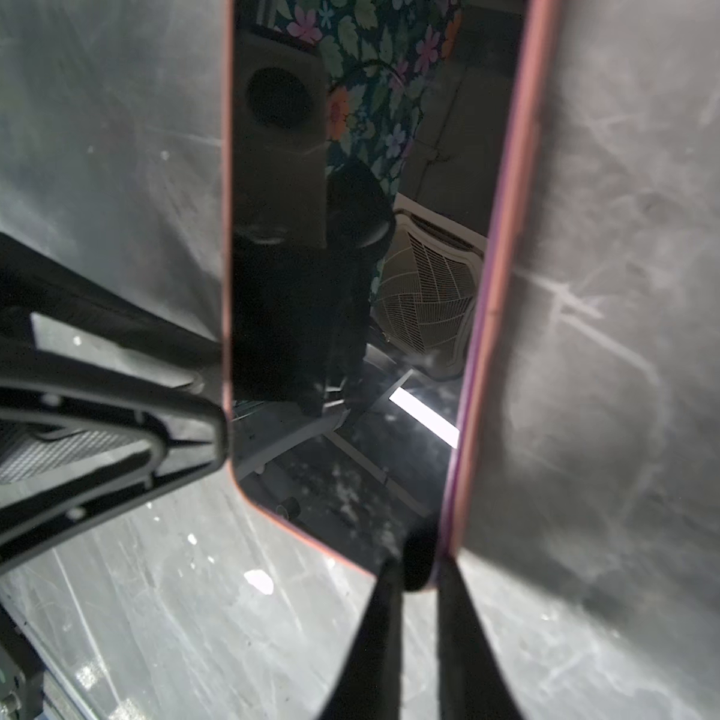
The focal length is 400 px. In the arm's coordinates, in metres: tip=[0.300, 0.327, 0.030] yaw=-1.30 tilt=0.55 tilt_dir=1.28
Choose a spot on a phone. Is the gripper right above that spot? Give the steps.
Phone: at (382, 103)
Spot straight below the gripper: (424, 554)
Gap right in the image: about -0.011 m
Gap up in the image: about 0.100 m
Image right, in the arm's axes = (cos(yaw), sin(yaw)) = (cos(-1.30), sin(-1.30)) = (0.267, -0.964)
Image up, in the arm's axes = (-sin(yaw), cos(yaw)) = (0.964, 0.267)
Move = gap right * image right + gap up * image up = -0.011 * (0.267, -0.964) + 0.100 * (0.964, 0.267) = (0.093, 0.037) m
Target = tip + move = (0.300, 0.327) + (0.093, 0.037) = (0.393, 0.364) m
Length of the move = sqrt(0.093^2 + 0.037^2) = 0.100 m
Lined up (within 0.02 m)? 0.100 >= 0.02, so no
